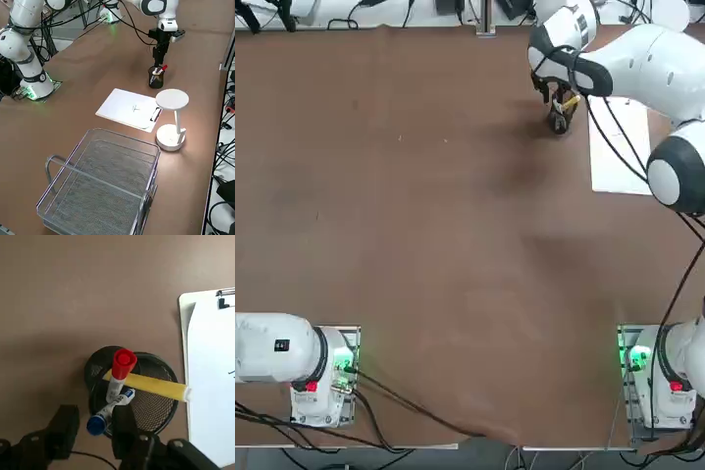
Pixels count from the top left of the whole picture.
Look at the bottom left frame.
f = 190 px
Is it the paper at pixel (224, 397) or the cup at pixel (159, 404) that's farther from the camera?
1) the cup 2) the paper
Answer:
2)
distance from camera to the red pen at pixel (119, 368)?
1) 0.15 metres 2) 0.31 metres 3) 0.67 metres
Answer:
1)
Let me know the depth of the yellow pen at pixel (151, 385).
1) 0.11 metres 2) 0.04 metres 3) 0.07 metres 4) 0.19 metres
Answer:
4)
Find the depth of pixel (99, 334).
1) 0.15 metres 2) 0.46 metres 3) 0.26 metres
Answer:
3)
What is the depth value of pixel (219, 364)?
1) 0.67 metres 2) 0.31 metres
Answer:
2)
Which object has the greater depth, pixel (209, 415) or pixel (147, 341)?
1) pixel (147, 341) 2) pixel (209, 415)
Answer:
2)
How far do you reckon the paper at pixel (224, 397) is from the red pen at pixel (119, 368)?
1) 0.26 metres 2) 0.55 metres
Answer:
1)
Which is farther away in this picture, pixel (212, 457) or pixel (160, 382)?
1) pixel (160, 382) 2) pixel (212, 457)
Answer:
2)
